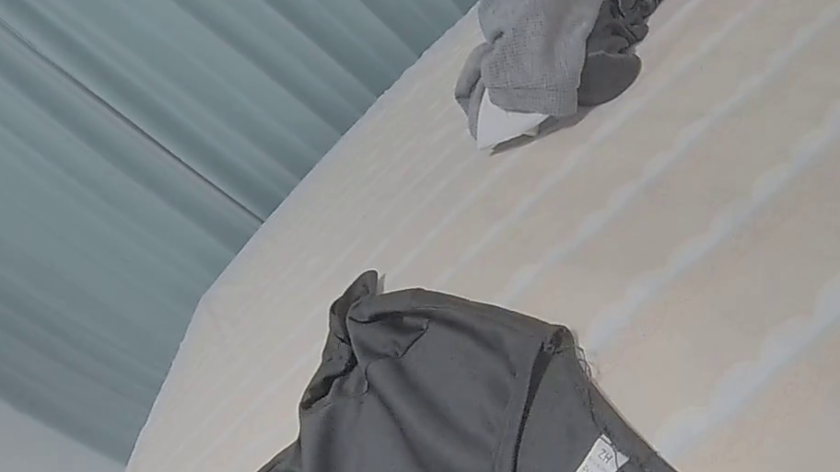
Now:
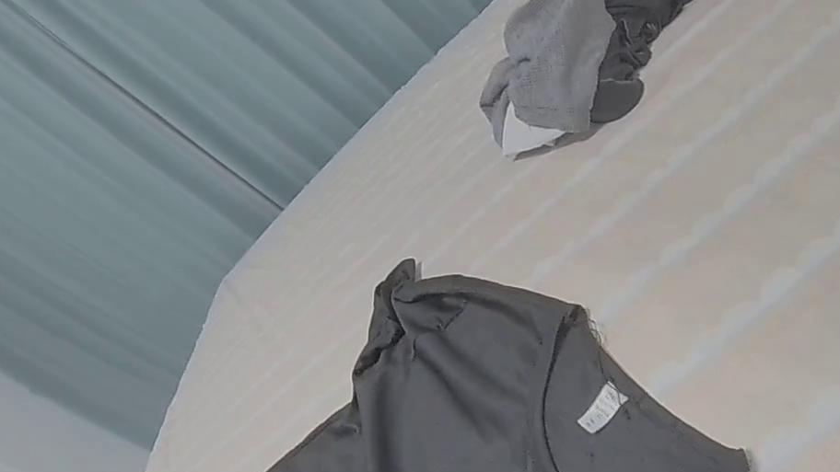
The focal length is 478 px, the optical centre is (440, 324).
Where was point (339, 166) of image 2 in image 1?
[318, 175]
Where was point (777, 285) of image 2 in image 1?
[837, 297]
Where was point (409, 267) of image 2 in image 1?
[370, 280]
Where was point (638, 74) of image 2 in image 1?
[634, 49]
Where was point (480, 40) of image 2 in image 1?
[464, 37]
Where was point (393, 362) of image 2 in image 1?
[344, 394]
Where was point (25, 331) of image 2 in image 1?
[7, 348]
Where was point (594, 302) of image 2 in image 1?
[583, 322]
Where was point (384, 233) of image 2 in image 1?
[352, 242]
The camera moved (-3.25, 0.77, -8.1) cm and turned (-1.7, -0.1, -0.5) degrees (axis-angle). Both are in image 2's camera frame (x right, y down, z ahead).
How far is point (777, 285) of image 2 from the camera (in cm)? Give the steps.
Same point in image 1: (837, 297)
Lens distortion: too large to triangulate
Depth ≈ 24.1 cm
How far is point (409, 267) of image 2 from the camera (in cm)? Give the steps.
Same point in image 1: (370, 280)
Lens distortion: small
Corrected for the turn = (370, 280) rotated by (1.7, 0.1, 0.5) degrees = (371, 265)
Parallax in x = 371 - 409 = -38 px
Pixels from centre = 371 - 440 = -69 px
Depth = (focal length * move right - pixels from centre * move ahead) / parallax = (478 * (-3.25) - (-69) * (-8.1)) / (-38) = (-1553.5 - 558.9) / (-38) = -2112.4 / (-38) = 55.6 cm
